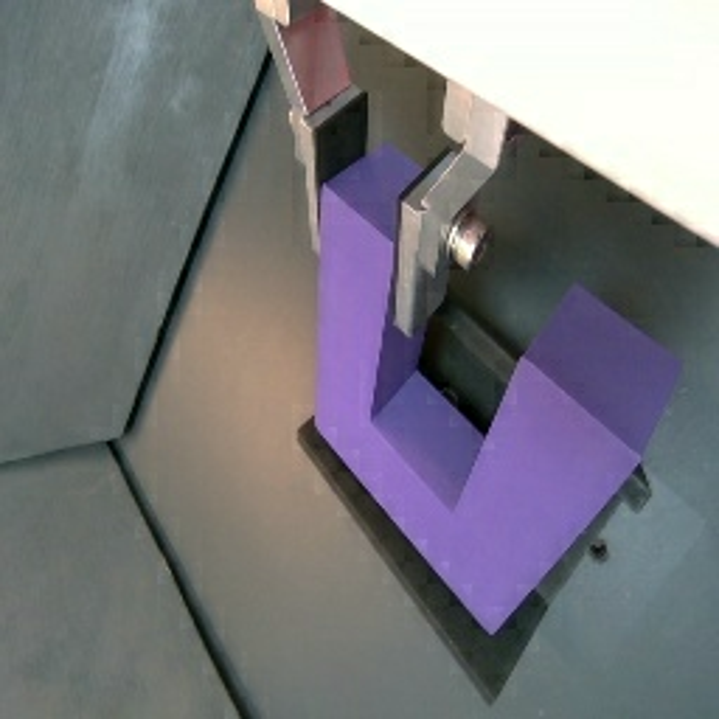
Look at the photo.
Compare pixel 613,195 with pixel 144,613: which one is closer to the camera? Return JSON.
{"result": "pixel 613,195"}
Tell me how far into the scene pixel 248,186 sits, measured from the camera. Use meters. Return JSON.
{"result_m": 0.289}
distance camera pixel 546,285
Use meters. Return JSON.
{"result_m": 0.194}
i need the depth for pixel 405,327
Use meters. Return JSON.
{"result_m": 0.131}
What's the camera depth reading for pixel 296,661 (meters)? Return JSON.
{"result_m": 0.258}
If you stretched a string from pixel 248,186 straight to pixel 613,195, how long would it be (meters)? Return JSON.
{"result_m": 0.210}
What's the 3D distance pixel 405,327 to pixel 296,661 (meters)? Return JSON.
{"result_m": 0.197}
